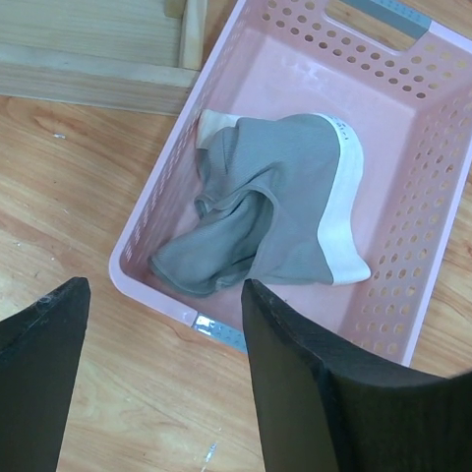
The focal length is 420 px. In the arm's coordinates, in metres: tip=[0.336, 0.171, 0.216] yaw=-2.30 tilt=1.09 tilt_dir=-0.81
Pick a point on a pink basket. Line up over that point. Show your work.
Pink basket: at (447, 147)
Where the gripper would land: (146, 306)
Offset right in the picture ≈ 0.242 m
Offset up in the picture ≈ 0.128 m
Picture right, in the arm's axes = (cos(yaw), sin(yaw)) = (cos(-2.30), sin(-2.30)) = (-0.666, -0.746)
Picture up, in the arm's axes = (-sin(yaw), cos(yaw)) = (0.746, -0.666)
Move = offset right * picture right + offset up * picture up = 0.242 * (-0.666, -0.746) + 0.128 * (0.746, -0.666) = (-0.066, -0.266) m
Goal = tip + move = (0.336, 0.171) + (-0.066, -0.266) = (0.270, -0.095) m
Distance to move = sqrt((-0.066)^2 + (-0.266)^2) = 0.274 m
Lined up before moving (within 0.02 m)? 0.274 >= 0.02, so no
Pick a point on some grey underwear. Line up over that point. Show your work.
Grey underwear: at (275, 192)
Where the gripper would land: (146, 306)
Offset right in the picture ≈ 0.092 m
Offset up in the picture ≈ 0.082 m
Picture right, in the arm's axes = (cos(yaw), sin(yaw)) = (cos(-2.30), sin(-2.30)) = (-0.666, -0.746)
Picture up, in the arm's axes = (-sin(yaw), cos(yaw)) = (0.746, -0.666)
Move = offset right * picture right + offset up * picture up = 0.092 * (-0.666, -0.746) + 0.082 * (0.746, -0.666) = (0.000, -0.123) m
Goal = tip + move = (0.336, 0.171) + (0.000, -0.123) = (0.336, 0.048) m
Distance to move = sqrt(0.000^2 + (-0.123)^2) = 0.123 m
Lined up before moving (within 0.02 m)? 0.123 >= 0.02, so no
